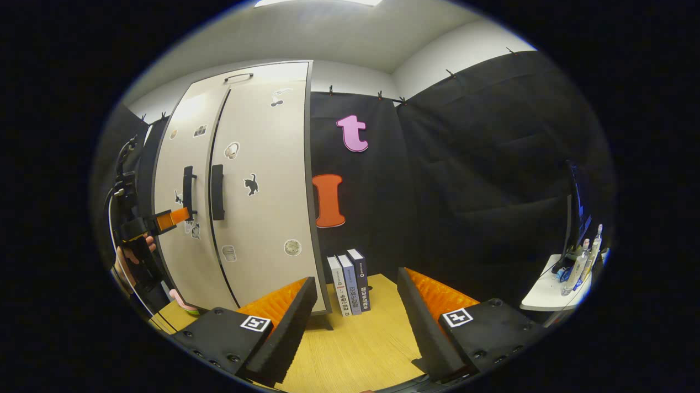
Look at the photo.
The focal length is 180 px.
So how far away from us is the book spines at (x=350, y=282) in this picture? Give it in centimeters. Just the number. Answer "unknown" if you can't see it.
48.6
Pixel (x=307, y=92) and pixel (x=284, y=297): distance? Give it in centimeters. Just the number.
55.0
Find the distance between pixel (x=443, y=242) and pixel (x=250, y=289). Give it in centimeters. Just the number.
97.8
